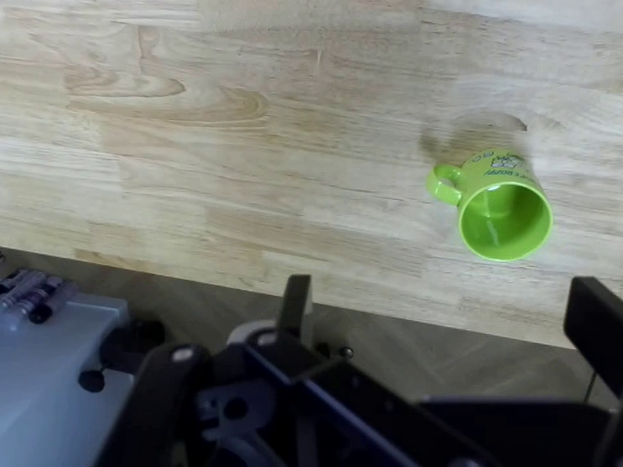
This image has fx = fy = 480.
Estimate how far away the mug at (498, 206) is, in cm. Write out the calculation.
True span ≈ 11.5 cm
Edges: (467, 160), (531, 253)
Span in pixels = √((531 − 467)² + (253 − 160)²) = 113 px
Distance from the camera = focal length × true span / span in pixels = 480 × 11.5 / 113 = 48.8 cm
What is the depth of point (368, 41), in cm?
47.4
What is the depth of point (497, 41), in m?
0.457
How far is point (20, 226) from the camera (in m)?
0.664
